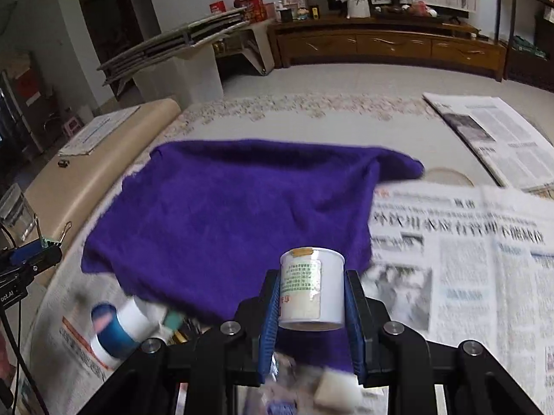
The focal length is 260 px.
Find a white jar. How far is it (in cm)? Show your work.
Pixel: (312, 288)
Opposite edges: (280, 289), (343, 289)
Size in pixels = 343 − 280 = 63 px
Physical size ≈ 2.5 cm
Depth = focal length × physical size / size in pixels = 260 × 2.5 / 63 = 10.3 cm
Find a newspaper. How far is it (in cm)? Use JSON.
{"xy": [499, 275], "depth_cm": 19.5}
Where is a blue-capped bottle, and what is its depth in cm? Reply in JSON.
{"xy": [118, 329], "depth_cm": 17.3}
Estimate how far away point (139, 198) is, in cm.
32.2
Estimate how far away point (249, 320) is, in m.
0.079
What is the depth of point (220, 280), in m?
0.233
